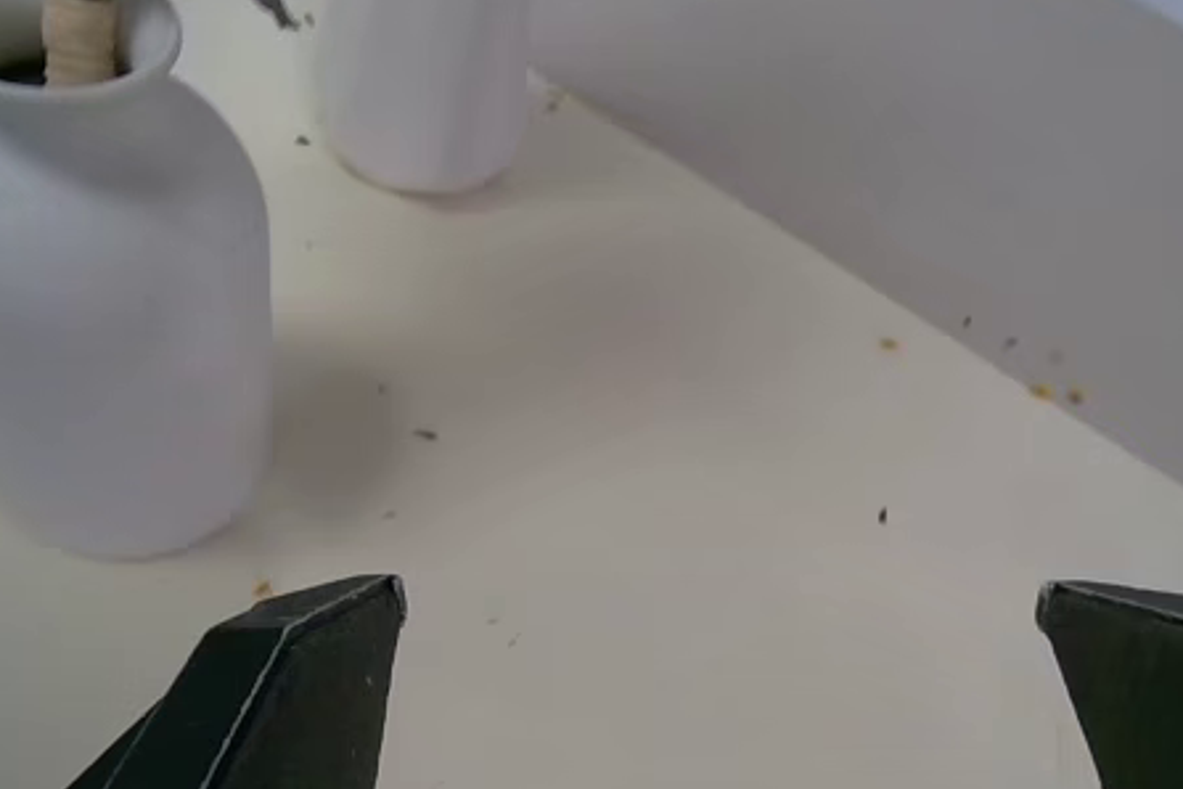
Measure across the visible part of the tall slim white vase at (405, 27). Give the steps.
True size ~ 7.3 cm
Opposite edges: (323, 23), (526, 34)
Apparent size = sqrt((526 - 323)**2 + (34 - 23)**2) = 203 px
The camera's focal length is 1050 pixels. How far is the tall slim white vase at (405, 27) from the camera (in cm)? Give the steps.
Depth = focal length * true size / apparent size = 1050 * 7.3 / 203 = 37.8 cm
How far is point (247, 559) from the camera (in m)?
0.291
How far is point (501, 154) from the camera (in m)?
0.405
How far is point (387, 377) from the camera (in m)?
0.344
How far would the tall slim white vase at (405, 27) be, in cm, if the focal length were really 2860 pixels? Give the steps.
Depth = focal length * true size / apparent size = 2860 * 7.3 / 203 = 102.8 cm
